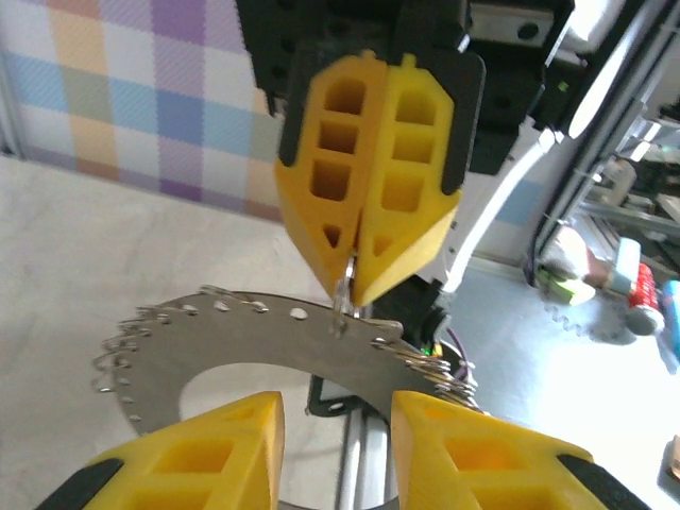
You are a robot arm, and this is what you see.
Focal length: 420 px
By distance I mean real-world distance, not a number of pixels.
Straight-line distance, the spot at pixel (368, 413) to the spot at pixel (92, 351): 0.328 m.
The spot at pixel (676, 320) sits 0.715 m from the camera.
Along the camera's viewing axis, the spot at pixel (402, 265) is 0.111 m out.
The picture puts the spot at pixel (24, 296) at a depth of 0.522 m.
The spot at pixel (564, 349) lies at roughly 0.641 m from the camera.
